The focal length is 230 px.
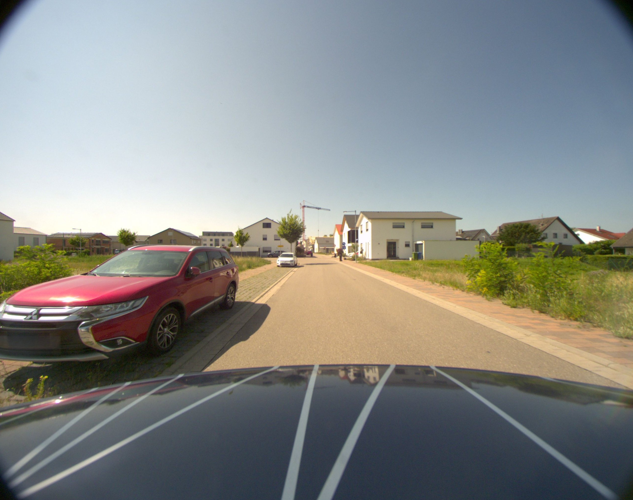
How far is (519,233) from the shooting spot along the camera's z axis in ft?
158

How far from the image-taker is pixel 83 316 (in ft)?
8.46

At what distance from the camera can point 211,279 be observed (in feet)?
16.4

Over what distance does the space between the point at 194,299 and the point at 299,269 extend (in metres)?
16.6

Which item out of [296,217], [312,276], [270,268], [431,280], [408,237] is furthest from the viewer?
[408,237]

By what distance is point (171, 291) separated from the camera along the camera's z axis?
144 inches

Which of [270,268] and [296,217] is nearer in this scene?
[270,268]

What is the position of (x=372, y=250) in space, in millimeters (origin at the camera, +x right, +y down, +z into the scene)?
(7714, 18, 30960)

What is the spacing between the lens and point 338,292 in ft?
29.7

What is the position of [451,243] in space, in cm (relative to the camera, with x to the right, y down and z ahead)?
(1681, -81, 2800)

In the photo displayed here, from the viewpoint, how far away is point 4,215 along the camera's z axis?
31972 mm

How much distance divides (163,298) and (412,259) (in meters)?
27.4

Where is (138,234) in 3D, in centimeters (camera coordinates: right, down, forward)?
(-3102, -265, 3950)

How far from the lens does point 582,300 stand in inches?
223

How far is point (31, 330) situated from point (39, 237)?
285 ft

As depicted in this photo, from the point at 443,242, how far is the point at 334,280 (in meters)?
21.3

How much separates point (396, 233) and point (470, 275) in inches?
942

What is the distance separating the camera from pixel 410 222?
31.0 meters

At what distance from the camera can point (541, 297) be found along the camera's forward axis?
5510mm

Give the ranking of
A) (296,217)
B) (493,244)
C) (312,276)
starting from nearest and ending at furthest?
(312,276)
(296,217)
(493,244)

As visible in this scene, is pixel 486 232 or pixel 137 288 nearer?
pixel 137 288

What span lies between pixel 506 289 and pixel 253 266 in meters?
18.4

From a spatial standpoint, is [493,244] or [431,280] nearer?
[431,280]
